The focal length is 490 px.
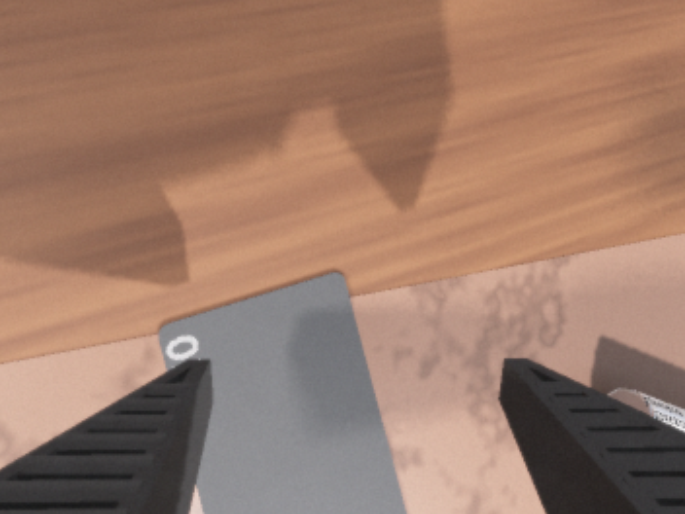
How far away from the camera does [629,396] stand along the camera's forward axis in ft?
0.556

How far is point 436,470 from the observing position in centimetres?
15.9

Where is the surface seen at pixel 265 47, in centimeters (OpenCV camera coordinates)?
(-2.3, -6.2, 13.8)

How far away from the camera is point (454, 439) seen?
16.1 centimetres

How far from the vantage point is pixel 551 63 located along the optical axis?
172mm

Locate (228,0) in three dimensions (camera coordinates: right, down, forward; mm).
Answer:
(-33, -75, 134)

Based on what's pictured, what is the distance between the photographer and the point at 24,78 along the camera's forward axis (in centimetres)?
11.8

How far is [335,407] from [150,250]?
6.8cm

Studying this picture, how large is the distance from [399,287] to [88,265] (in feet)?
0.290

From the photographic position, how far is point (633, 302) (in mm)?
184

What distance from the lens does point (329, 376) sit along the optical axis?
146 mm

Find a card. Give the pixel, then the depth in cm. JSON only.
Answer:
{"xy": [292, 454], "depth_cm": 14.3}

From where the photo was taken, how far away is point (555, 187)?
0.567ft
